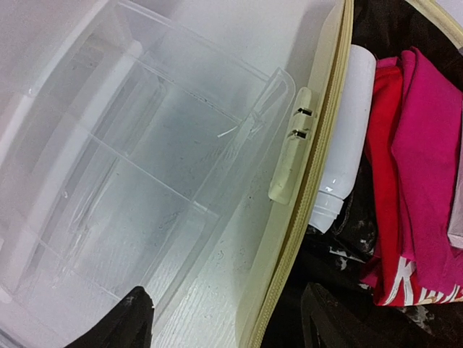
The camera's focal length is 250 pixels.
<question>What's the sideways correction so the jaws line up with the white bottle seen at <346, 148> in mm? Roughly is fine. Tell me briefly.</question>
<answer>Approximately 88 mm to the right.</answer>
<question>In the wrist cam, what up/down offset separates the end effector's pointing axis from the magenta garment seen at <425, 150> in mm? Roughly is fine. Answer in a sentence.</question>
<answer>That's 33 mm up, gripper frame.</answer>
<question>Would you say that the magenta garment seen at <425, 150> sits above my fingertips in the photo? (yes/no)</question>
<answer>Yes.</answer>
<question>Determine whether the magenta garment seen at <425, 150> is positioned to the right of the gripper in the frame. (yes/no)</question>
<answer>yes</answer>
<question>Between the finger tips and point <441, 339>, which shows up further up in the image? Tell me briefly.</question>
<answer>The finger tips are further up in the image.</answer>
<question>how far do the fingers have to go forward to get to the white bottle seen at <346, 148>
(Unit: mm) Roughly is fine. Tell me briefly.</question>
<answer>Something like 98 mm.</answer>
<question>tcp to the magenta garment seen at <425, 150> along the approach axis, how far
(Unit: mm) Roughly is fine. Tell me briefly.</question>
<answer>Around 96 mm forward.</answer>
